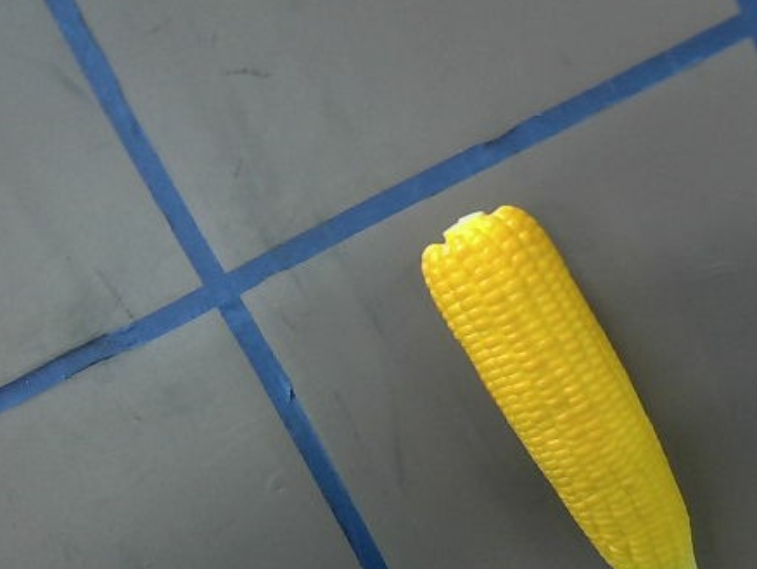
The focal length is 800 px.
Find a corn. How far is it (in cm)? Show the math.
Location: (505, 293)
Opposite edges: (526, 449), (631, 388)
Size in the image = √((631 − 526)² + (449 − 388)²) = 121 px
Real size ≈ 4.7 cm
Distance = focal length × real size / size in the image = 800 × 4.7 / 121 = 31.1 cm
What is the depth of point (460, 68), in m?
0.324
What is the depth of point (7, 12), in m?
0.318
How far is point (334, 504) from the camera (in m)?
0.349
